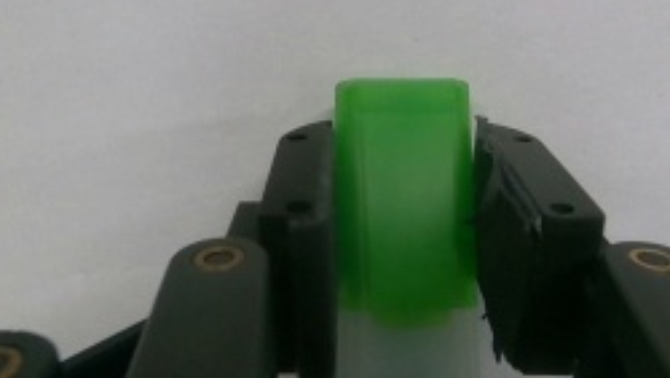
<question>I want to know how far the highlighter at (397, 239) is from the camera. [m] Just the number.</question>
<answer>0.087</answer>
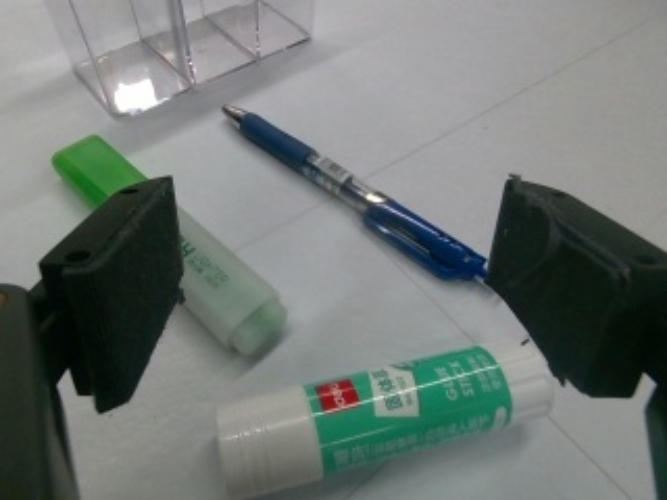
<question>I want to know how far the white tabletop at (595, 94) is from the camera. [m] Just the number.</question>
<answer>0.257</answer>
